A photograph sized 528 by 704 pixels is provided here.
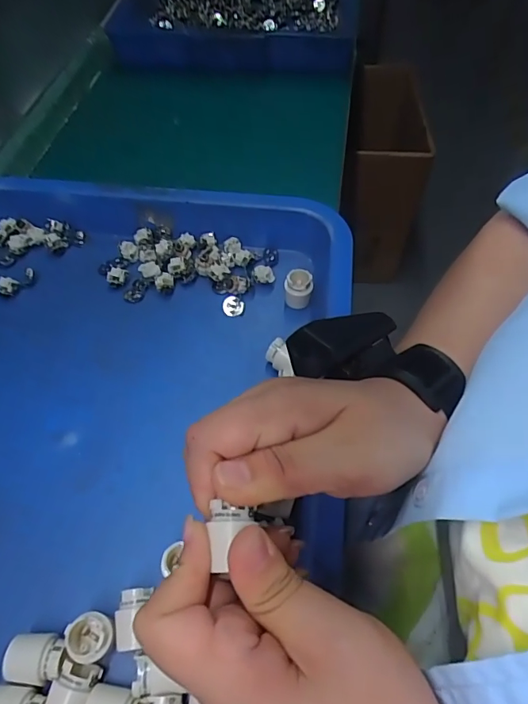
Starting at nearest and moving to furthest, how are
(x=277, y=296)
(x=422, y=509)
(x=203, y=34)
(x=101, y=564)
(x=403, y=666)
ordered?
(x=403, y=666) → (x=422, y=509) → (x=101, y=564) → (x=277, y=296) → (x=203, y=34)

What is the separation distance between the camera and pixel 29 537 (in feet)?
0.890

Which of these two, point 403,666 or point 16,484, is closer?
point 403,666

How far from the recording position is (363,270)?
1.393m

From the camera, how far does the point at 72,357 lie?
0.338 metres

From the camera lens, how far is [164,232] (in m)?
0.405

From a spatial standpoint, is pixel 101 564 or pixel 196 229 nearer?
pixel 101 564

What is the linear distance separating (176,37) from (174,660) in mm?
610

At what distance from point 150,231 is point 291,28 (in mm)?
413

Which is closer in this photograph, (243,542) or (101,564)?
(243,542)

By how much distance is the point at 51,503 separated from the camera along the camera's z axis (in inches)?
11.07

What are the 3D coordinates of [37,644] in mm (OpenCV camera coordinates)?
(-112, 145, 233)

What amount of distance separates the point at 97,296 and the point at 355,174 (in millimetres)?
854

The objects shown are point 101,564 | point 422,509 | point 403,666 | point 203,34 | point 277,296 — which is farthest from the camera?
point 203,34

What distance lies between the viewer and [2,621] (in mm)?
249

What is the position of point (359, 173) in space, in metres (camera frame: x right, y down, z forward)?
(0.217, -0.406, 1.069)

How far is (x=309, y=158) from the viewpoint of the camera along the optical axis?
0.613 meters

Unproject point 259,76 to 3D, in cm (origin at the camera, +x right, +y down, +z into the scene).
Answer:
(-0.5, -32.3, 55.3)

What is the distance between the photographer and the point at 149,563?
25.8 cm

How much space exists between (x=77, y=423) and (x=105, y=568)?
3.70 inches

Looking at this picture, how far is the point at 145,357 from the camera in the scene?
337 mm

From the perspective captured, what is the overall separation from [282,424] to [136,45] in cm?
55.9

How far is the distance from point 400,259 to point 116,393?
4.008 ft
